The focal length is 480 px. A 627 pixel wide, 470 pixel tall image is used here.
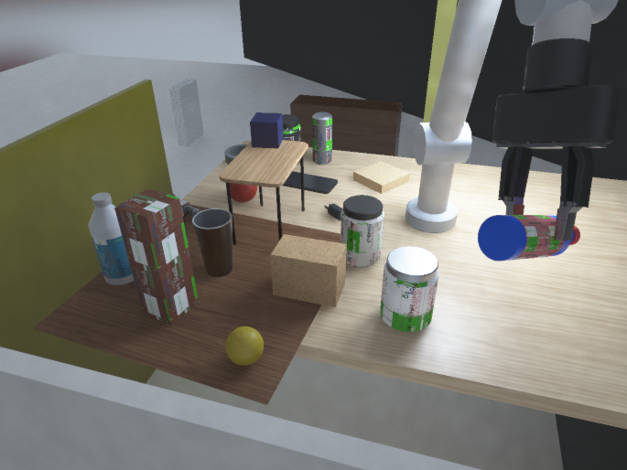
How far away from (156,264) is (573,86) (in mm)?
614

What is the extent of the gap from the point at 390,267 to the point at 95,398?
0.48m

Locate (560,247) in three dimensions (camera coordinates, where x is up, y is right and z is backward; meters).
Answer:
(-0.016, 0.322, -0.626)

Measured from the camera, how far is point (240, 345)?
0.69 m

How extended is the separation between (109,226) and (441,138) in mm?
629

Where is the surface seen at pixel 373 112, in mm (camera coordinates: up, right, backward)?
(733, 363, -2875)

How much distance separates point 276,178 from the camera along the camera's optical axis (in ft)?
2.91

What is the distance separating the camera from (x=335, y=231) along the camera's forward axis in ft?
3.38

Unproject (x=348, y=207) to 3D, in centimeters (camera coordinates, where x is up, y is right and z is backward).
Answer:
(5.1, 6.4, -87.7)

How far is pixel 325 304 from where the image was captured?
832mm

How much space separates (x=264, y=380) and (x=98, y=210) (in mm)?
409

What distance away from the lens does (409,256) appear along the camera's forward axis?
2.473 feet

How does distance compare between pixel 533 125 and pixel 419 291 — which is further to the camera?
pixel 419 291

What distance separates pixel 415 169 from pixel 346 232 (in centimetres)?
47.8

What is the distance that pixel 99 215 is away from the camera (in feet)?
2.69

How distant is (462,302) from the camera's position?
0.84 m

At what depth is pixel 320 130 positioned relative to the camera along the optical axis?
1254 mm

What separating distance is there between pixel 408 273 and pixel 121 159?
1.00 m

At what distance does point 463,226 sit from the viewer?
3.427 feet
